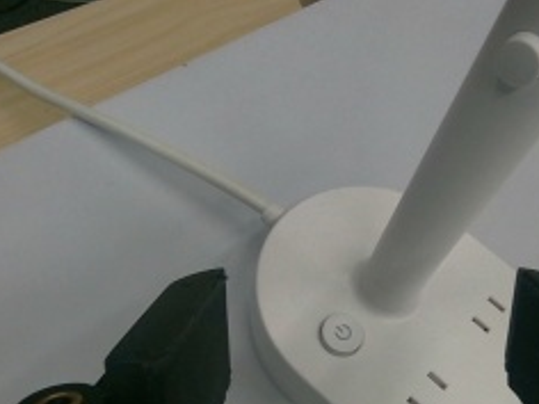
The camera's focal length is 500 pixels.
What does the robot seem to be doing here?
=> It seems to be reaching toward the white device, perhaps to press its button.
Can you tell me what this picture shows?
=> A white device with a rounded base, a power button, outlet slots and a slanted post sits on a pale surface with a white cord running from it, while dark gripper fingers show at the bottom and right edges.
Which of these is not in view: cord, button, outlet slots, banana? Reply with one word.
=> Banana
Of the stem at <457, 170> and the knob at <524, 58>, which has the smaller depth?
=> knob
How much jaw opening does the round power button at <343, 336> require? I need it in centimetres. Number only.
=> 1.6
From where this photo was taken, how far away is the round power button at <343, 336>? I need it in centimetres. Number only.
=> 17.8
